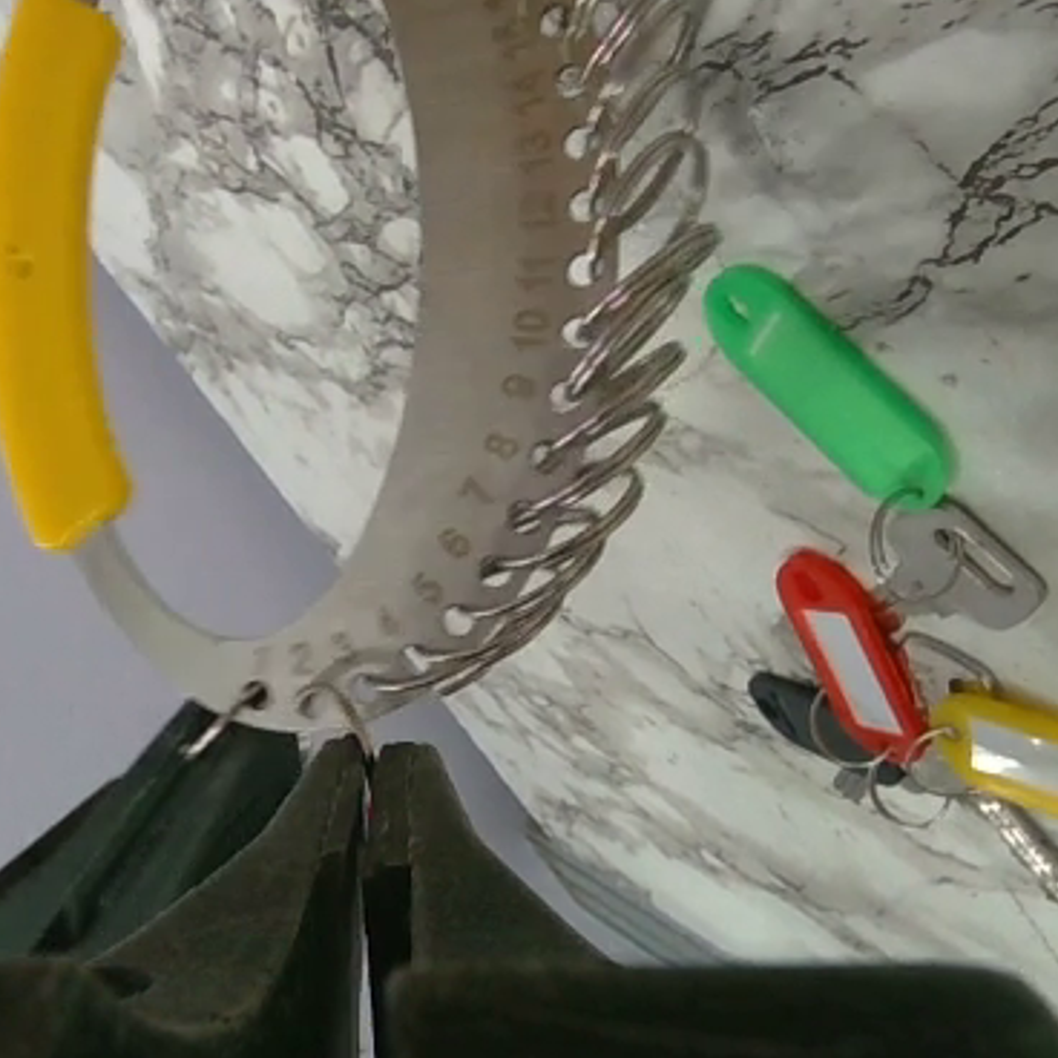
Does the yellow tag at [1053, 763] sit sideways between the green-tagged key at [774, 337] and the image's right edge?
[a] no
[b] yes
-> b
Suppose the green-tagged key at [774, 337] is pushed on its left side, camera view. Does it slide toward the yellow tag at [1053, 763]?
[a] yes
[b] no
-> a
